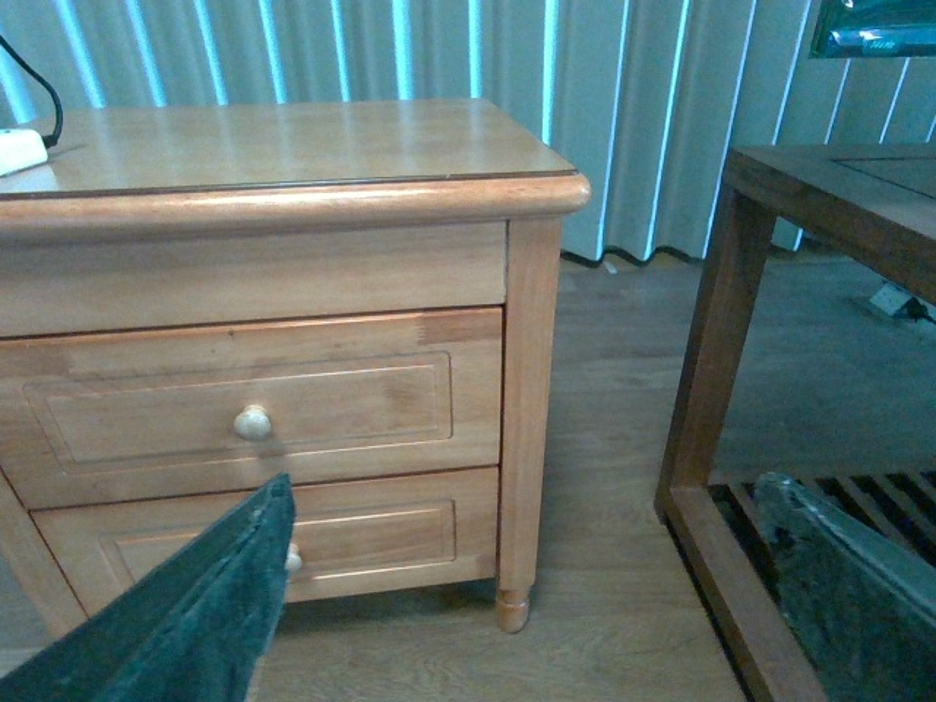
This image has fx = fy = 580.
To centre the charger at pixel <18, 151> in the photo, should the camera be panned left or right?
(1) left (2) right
(1)

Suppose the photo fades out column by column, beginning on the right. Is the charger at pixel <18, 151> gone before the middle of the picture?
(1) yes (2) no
(2)

